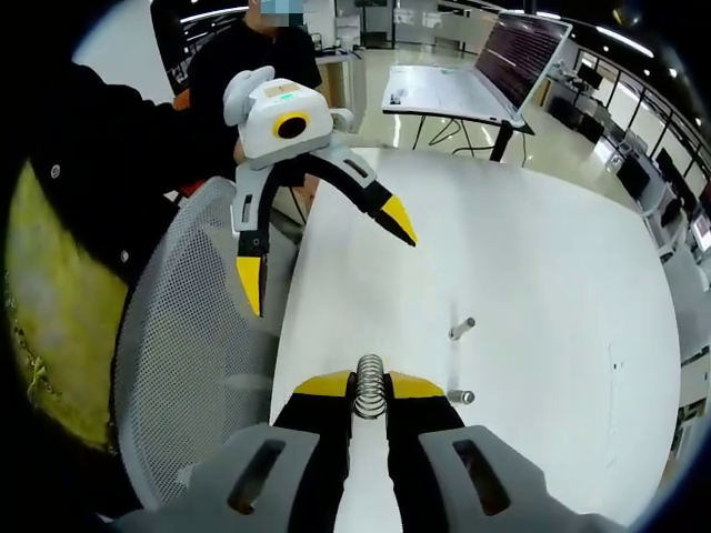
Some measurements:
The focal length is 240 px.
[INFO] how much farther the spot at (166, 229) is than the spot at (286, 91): 2.2 inches
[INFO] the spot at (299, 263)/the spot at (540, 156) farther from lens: the spot at (540, 156)
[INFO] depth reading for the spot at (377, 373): 4.7 inches
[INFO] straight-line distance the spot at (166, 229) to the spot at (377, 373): 9.6 inches
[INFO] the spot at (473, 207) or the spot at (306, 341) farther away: the spot at (473, 207)
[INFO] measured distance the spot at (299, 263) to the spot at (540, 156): 111.9 inches
